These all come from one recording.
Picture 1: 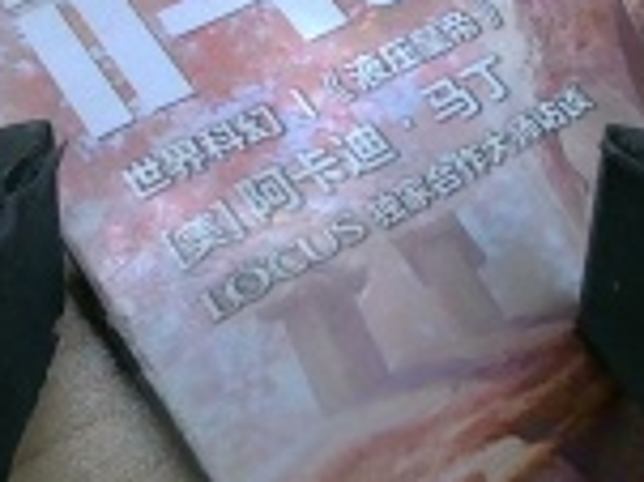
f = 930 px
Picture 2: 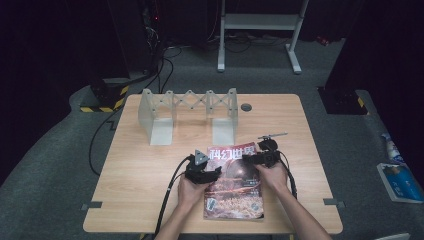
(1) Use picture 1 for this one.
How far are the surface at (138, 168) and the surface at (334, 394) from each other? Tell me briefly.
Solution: Estimated: 3.4 centimetres.
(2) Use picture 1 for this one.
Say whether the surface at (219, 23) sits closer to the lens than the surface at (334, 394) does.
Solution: nope
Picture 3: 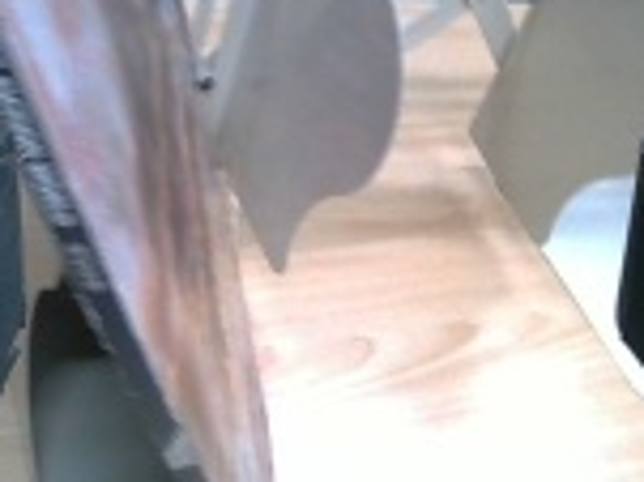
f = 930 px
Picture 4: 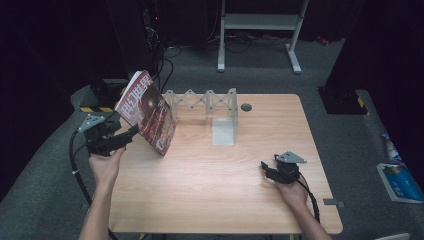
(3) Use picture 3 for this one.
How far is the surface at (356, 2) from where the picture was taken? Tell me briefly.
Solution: I'd say 28.4 centimetres.
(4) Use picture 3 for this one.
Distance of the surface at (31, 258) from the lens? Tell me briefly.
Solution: Approximately 35.5 centimetres.
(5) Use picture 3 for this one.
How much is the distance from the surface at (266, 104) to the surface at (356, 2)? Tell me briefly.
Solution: That's roughly 7.4 centimetres.
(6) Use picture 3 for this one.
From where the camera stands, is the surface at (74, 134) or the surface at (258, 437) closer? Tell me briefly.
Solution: The closer one is the surface at (74, 134).
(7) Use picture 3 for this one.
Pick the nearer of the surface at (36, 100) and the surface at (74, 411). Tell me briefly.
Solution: Closer: the surface at (36, 100)
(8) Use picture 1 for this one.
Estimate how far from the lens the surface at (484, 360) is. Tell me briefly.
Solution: I'd say 10.4 centimetres.
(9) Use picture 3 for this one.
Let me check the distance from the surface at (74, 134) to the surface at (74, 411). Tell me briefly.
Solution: Approximately 19.7 centimetres.
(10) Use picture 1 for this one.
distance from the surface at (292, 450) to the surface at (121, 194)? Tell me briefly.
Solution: Around 3.5 centimetres, point to point.
